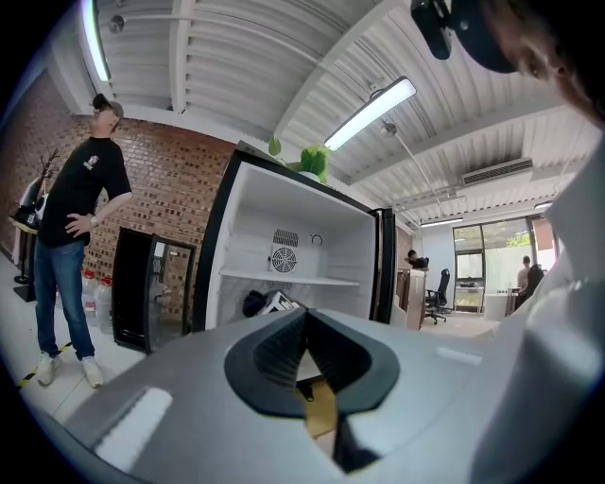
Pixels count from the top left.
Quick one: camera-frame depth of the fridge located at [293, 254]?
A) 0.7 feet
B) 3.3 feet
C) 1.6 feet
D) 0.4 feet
C)
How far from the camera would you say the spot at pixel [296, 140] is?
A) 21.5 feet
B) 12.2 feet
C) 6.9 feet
C)
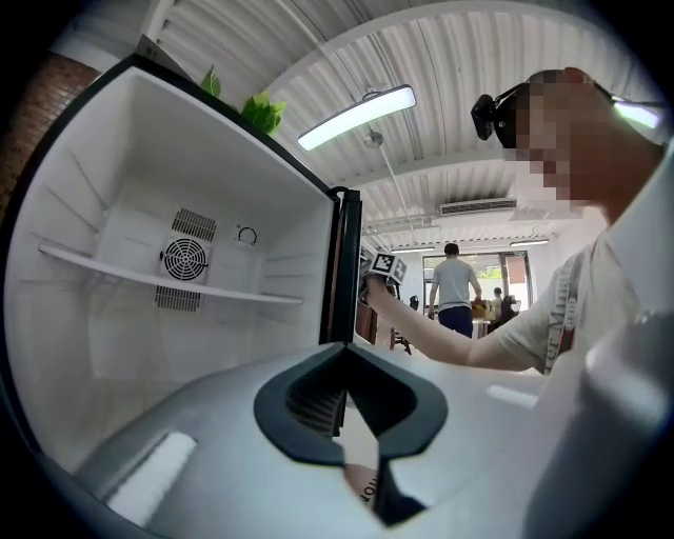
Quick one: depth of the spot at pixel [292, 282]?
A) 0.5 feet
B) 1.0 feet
B)
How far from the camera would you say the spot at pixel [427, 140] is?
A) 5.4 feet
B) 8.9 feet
A)
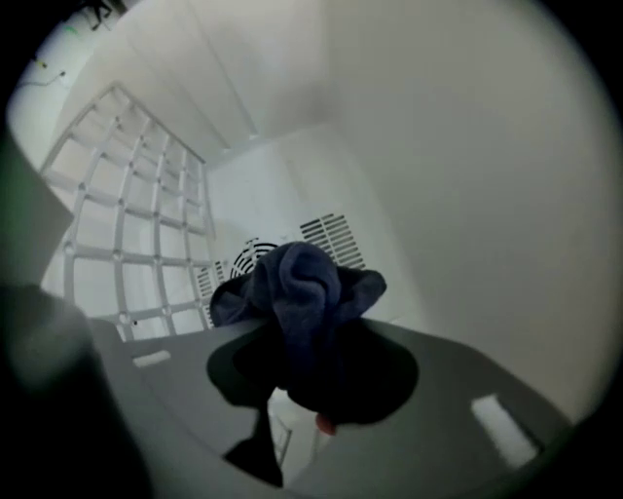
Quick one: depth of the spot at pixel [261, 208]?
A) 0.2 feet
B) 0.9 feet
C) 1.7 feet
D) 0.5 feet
D)
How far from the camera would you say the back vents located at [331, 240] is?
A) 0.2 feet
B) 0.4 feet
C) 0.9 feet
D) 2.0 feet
B)
